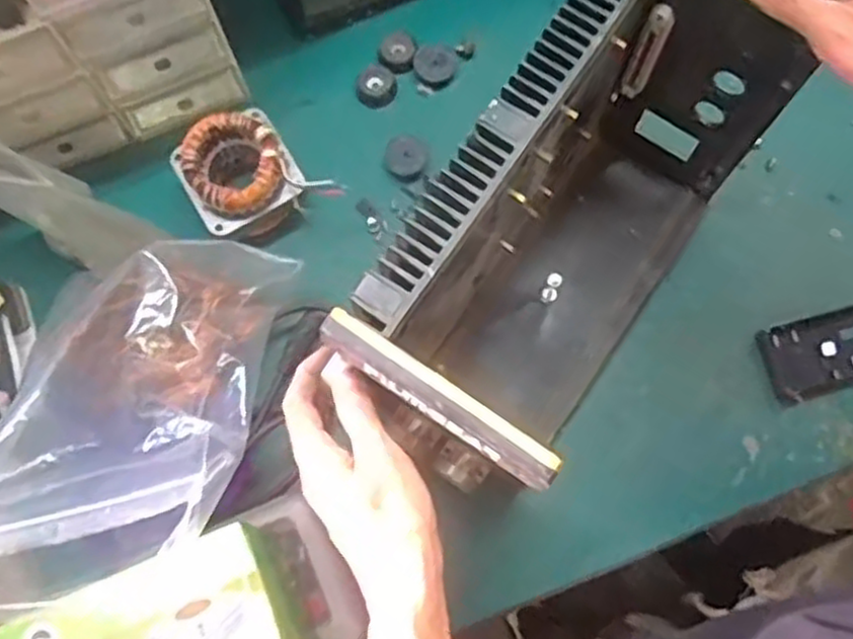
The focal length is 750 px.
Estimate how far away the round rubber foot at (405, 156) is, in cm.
69.1
